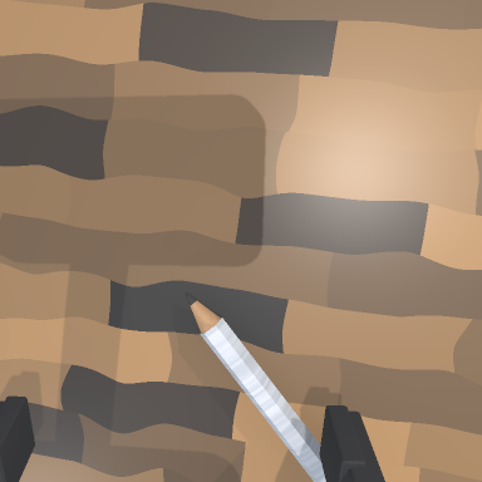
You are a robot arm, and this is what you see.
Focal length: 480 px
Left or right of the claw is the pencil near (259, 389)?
Right, as far as I can tell.
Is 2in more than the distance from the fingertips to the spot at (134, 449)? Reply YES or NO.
YES.
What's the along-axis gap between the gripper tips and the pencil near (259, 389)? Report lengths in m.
Approximately 0.007m.
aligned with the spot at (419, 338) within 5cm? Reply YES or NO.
NO.
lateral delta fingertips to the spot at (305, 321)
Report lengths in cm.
That's 3.6cm right.
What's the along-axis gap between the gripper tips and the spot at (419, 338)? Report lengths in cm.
Estimated 1.5cm.
